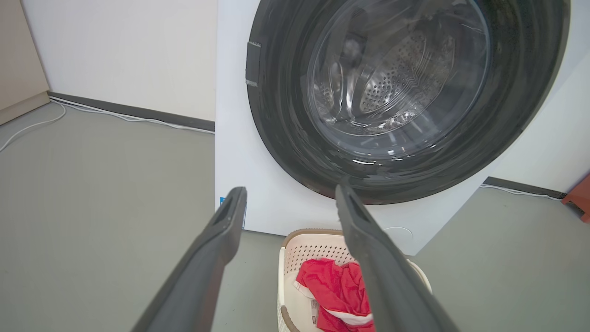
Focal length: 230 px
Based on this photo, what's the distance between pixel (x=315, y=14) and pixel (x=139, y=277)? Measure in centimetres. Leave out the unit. 63.8
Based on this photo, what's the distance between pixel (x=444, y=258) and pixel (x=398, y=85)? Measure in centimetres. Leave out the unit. 62.5
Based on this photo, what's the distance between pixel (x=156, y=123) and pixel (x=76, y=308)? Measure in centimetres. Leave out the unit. 77.4
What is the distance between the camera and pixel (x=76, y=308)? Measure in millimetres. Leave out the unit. 440
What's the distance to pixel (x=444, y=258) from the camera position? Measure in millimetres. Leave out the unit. 754
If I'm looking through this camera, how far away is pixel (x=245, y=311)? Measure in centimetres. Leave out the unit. 50.4
